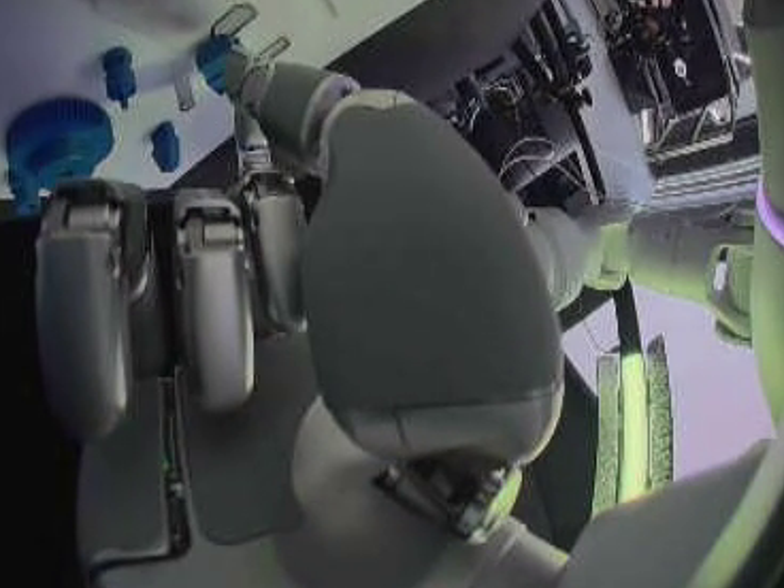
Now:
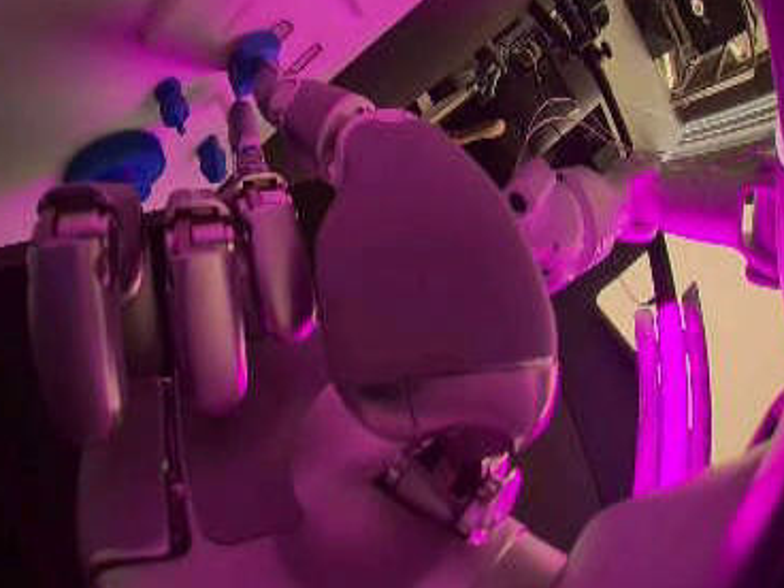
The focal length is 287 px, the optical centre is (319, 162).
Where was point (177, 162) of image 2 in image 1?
[128, 143]
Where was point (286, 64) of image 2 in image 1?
[254, 52]
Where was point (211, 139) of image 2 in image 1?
[166, 124]
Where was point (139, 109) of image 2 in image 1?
[86, 78]
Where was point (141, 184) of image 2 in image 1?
[86, 160]
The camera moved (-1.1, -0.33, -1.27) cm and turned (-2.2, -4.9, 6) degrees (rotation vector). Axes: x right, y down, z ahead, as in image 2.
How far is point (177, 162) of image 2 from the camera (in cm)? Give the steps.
Same point in image 1: (128, 143)
Lens distortion: too large to triangulate
Depth ≈ 19.9 cm
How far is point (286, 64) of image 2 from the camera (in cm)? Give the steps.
Same point in image 1: (254, 52)
Lens distortion: too large to triangulate
Depth ≈ 16.8 cm
